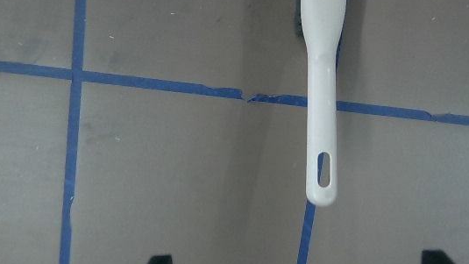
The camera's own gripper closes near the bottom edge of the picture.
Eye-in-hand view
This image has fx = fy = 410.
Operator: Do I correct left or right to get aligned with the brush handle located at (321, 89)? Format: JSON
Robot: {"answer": "right"}
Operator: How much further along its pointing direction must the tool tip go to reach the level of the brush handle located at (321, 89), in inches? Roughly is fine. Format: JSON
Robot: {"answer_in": 7}
